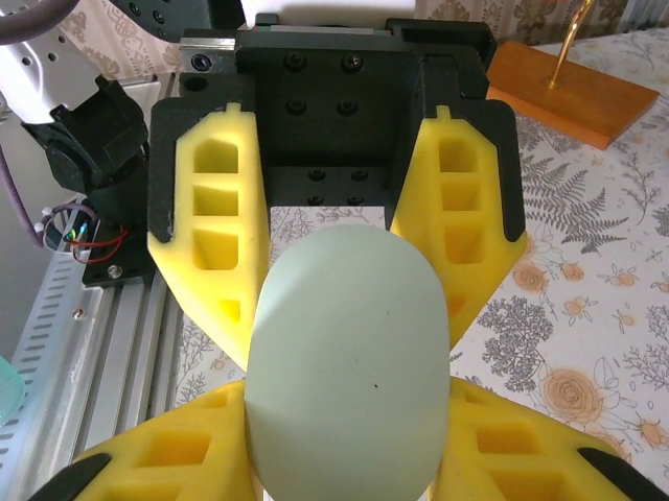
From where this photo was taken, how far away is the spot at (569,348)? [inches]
~12.9 in.
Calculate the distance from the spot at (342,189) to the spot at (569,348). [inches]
~10.8 in.
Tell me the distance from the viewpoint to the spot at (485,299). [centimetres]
~9.7 cm.
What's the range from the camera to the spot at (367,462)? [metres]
~0.072 m.
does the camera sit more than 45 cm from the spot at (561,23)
Yes.
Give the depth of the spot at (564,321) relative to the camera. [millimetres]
~341 mm.
